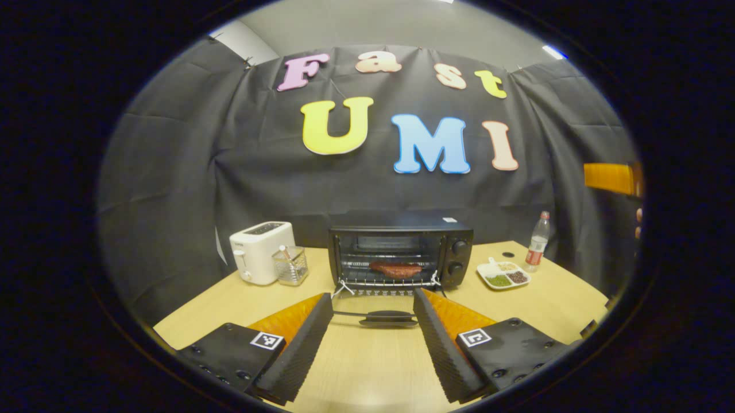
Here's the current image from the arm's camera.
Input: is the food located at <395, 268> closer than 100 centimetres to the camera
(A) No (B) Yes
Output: B
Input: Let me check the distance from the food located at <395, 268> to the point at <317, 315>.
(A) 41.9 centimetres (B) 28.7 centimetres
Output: A
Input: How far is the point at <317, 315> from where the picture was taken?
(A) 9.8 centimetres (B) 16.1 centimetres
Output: A
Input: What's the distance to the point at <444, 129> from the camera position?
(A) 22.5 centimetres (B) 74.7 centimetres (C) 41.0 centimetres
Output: B
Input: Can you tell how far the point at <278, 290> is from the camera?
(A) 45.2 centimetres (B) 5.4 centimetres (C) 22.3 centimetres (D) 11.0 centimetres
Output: A
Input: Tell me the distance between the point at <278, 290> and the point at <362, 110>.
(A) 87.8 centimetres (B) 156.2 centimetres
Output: A
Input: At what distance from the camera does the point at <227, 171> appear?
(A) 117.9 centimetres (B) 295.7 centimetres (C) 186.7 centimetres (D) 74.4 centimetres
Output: D
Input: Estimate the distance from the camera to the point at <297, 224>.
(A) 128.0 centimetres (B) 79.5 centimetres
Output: B
